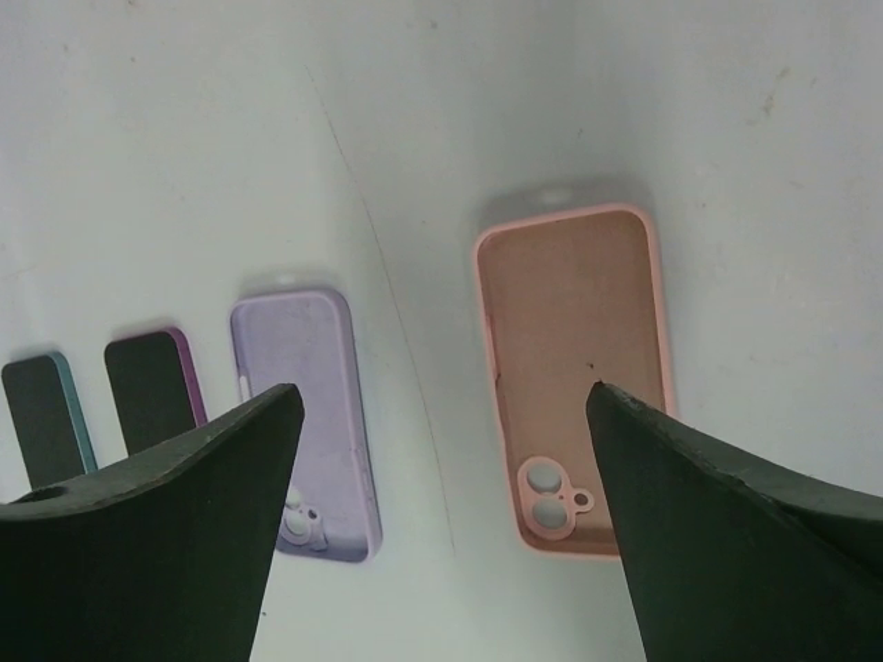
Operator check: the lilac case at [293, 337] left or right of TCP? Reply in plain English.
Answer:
Aligning the TCP with the lilac case at [293, 337] requires a shift to the left.
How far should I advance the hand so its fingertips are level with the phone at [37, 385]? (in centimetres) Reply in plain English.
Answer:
In the pointing direction, the distance still to close between the jaws and the phone at [37, 385] is 13.4 cm.
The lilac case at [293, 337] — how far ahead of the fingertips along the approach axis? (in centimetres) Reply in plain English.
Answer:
Along the gripper's pointing direction, the lilac case at [293, 337] lies ahead of the fingertips by 10.3 cm.
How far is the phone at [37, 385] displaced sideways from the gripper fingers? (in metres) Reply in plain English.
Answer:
The lateral shift required before the jaws line up with the phone at [37, 385] is 0.295 m to the left.
